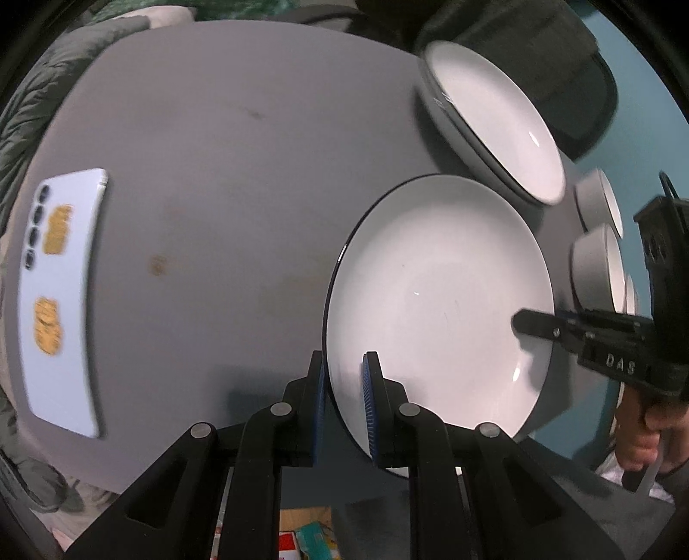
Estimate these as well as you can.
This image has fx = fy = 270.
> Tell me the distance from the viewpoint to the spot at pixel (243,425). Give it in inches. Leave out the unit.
2.8
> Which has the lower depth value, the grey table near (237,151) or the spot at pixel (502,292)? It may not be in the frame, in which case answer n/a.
grey table near (237,151)
